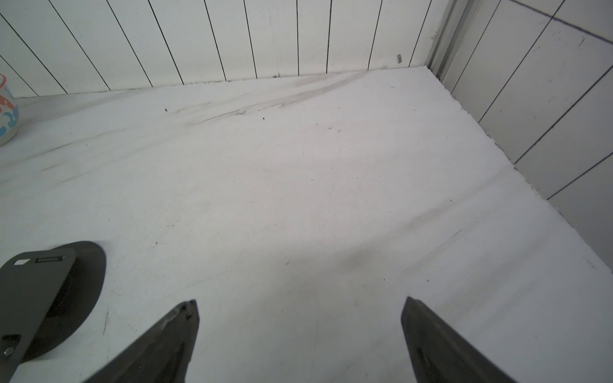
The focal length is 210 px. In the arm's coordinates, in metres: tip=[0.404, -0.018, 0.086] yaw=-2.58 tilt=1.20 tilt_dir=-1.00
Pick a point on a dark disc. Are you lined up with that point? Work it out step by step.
Dark disc: at (75, 301)
Spot straight below the gripper: (300, 342)
Error right in the picture ≈ -0.172 m
Error up in the picture ≈ 0.023 m
Picture right, in the arm's axes = (cos(yaw), sin(yaw)) = (cos(-2.58), sin(-2.58)) = (-0.846, -0.533)
Picture up, in the arm's axes = (-sin(yaw), cos(yaw)) = (0.533, -0.846)
Move = error right × picture right + error up × picture up = -0.172 × (-0.846, -0.533) + 0.023 × (0.533, -0.846) = (0.158, 0.072) m
New position = tip + move = (0.404, -0.018) + (0.158, 0.072) = (0.562, 0.054) m
Distance to move = √(0.158² + 0.072²) = 0.174 m
Lined up (within 0.02 m)? 0.174 ≥ 0.02, so no
